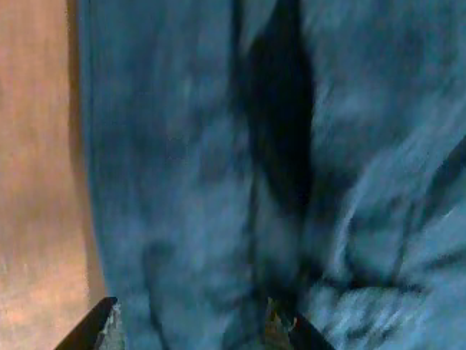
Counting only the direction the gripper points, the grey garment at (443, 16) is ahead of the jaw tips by 0.06 metres.
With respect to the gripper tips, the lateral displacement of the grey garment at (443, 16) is 0.07 metres right.
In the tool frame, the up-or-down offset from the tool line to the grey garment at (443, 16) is 0.05 metres up.
